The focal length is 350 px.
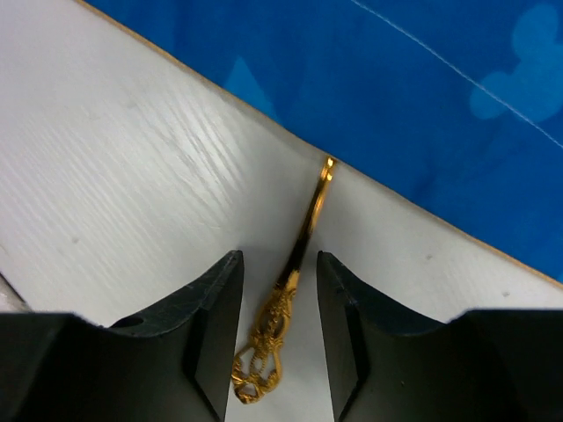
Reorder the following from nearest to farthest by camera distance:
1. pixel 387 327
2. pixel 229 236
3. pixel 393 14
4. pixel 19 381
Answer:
pixel 19 381 < pixel 387 327 < pixel 393 14 < pixel 229 236

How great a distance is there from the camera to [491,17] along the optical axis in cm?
12.1

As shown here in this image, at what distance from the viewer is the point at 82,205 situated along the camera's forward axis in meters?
0.152

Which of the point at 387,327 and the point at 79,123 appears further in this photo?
the point at 79,123

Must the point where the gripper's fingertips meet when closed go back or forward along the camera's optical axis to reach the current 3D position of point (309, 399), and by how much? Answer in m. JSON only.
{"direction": "forward", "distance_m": 0.020}

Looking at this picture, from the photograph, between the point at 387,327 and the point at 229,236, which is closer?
the point at 387,327

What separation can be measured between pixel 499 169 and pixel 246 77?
0.343 ft

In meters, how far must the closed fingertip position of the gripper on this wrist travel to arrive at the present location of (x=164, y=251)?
0.052

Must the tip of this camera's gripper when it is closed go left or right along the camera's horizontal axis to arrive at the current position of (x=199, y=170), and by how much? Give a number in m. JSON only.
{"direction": "left", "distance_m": 0.033}

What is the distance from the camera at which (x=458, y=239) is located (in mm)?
145

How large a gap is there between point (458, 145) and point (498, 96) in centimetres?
2.2

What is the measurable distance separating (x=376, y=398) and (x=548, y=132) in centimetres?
12.6

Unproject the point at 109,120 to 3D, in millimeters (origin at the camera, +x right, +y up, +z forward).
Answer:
(-69, 37, 142)

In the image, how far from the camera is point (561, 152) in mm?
131

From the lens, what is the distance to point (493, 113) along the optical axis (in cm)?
12.9

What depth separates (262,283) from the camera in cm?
15.6

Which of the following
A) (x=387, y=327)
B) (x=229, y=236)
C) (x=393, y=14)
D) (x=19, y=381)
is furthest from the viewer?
(x=229, y=236)

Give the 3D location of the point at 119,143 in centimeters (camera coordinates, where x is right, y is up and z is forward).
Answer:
(-6.6, 2.8, 14.4)

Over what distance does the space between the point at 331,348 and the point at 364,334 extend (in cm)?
4.3

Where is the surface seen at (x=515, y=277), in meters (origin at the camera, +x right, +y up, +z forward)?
(0.102, -0.029, 0.148)

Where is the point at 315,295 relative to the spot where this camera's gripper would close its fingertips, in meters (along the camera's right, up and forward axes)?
(0.017, -0.018, 0.007)

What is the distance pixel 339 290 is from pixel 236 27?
101 millimetres

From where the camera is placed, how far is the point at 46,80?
13.9 centimetres

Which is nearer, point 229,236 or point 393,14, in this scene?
point 393,14

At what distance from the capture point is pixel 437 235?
0.145 m

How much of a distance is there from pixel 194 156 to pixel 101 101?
0.044 meters

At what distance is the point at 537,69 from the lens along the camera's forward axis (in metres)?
0.124
